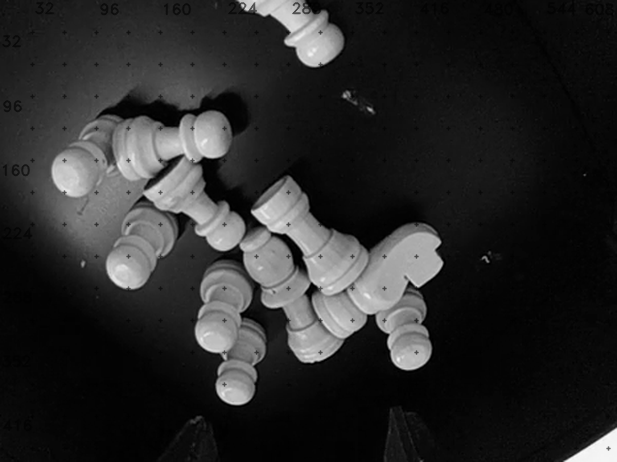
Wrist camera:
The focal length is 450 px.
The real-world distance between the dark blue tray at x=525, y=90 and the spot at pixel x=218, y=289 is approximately 101 millimeters.
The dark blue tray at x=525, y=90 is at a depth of 109 millimeters.
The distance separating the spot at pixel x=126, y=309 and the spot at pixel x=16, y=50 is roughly 87 millimeters.
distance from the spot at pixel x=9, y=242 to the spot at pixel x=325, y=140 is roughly 107 millimeters
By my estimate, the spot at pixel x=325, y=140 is 116 millimeters from the camera.
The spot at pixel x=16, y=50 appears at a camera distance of 99 millimeters.
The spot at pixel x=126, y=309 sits 139 millimeters from the camera.
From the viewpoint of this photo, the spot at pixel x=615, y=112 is 84 millimeters away.
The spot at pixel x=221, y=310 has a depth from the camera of 116 millimeters.
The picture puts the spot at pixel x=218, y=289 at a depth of 125 millimeters.
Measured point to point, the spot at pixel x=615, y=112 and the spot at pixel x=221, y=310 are 108 millimeters apart.
